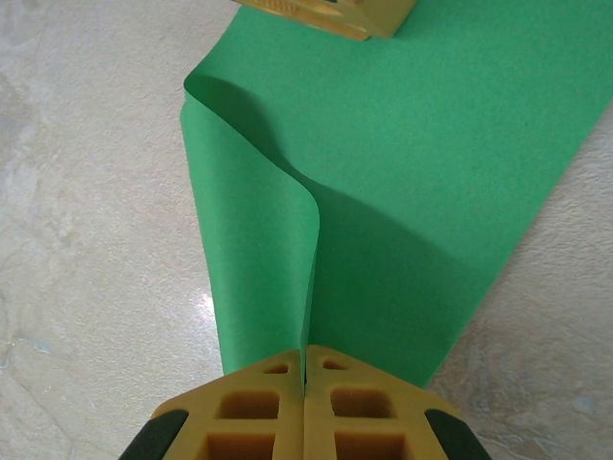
How far would I have to move to get from the point at (562,15) to the point at (536,351) in a straight line?
A. 70 millimeters
B. 104 millimeters
Answer: A. 70 millimeters
How far would I have to move to get from the point at (507,56) to the point at (80,375) in a straight line?
A. 77 millimeters
B. 157 millimeters
Answer: B. 157 millimeters
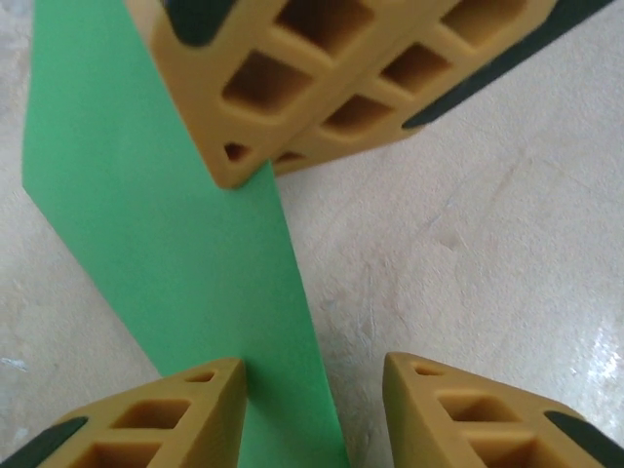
How far would I have to move to get from the point at (38,247) to the point at (462,295) in a straight line?
A. 117 millimeters
B. 171 millimeters
Answer: B. 171 millimeters
How far would I have to move to get from the point at (378,403) to the point at (535,266) in a straight line?
A. 119 millimeters
B. 70 millimeters
C. 41 millimeters
Answer: B. 70 millimeters
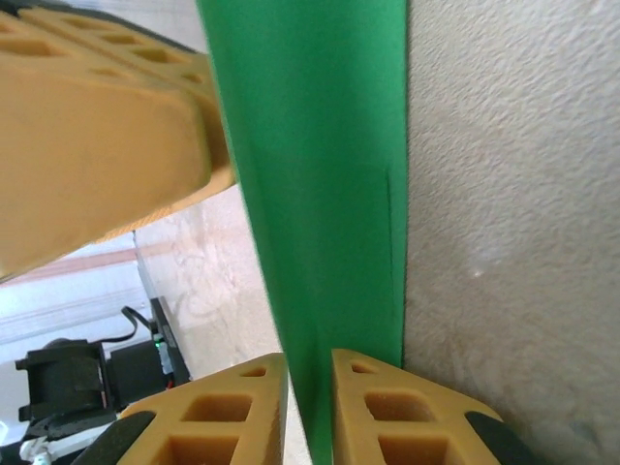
How far would I have to move to get from the point at (142,229) to the point at (450,243) in a straight line?
A. 1042 millimeters
B. 532 millimeters
Answer: B. 532 millimeters
How far would I have to move to get from the point at (289,158) to the point at (511,217) in a straight line?
A. 154 millimeters
B. 41 millimeters
C. 80 millimeters
Answer: B. 41 millimeters
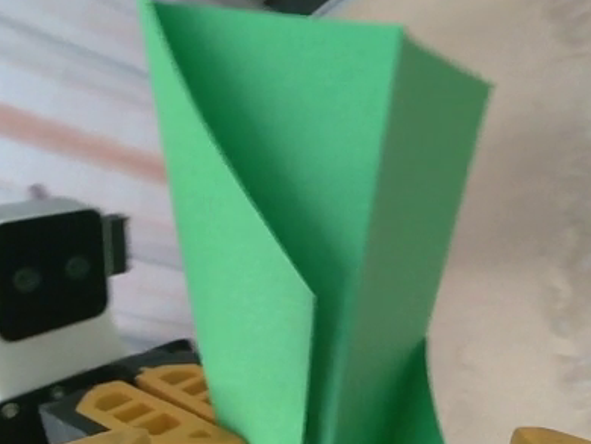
How far would I have to move to get from the point at (108,364) to the point at (409,412) in a straight line?
A. 325 millimeters
B. 231 millimeters
C. 164 millimeters
D. 116 millimeters
Answer: D. 116 millimeters
How far would I have to move to get from the point at (255,20) to the point at (278,409) in a straight line?
A. 345 millimeters
B. 180 millimeters
C. 94 millimeters
Answer: C. 94 millimeters
